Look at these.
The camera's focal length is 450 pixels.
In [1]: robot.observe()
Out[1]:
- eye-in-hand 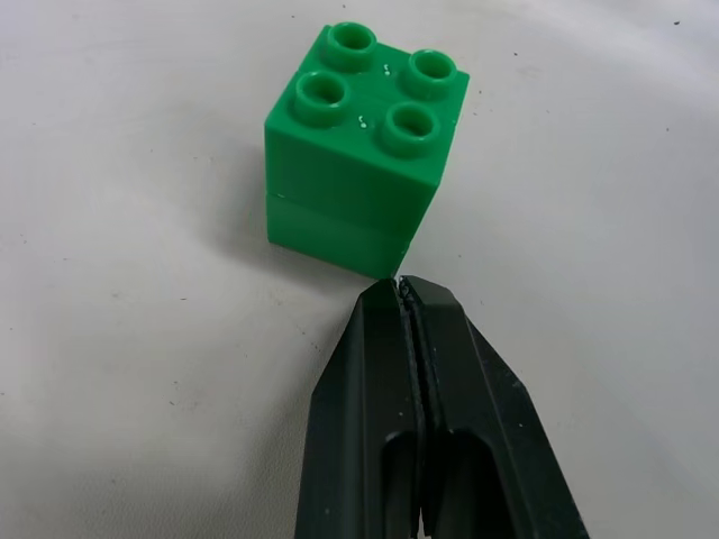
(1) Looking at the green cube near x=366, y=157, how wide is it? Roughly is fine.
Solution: 0.03 meters
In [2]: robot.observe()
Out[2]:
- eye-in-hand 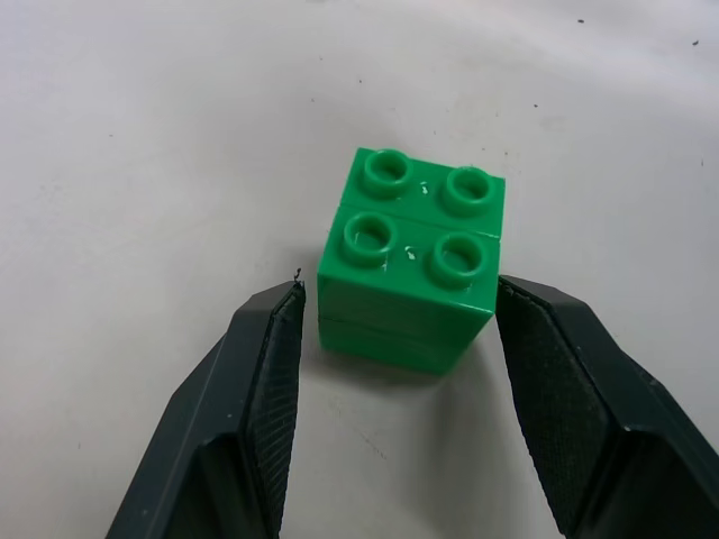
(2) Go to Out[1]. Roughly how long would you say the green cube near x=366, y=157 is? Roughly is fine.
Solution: 0.05 meters
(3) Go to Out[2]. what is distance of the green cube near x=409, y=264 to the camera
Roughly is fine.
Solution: 0.09 meters
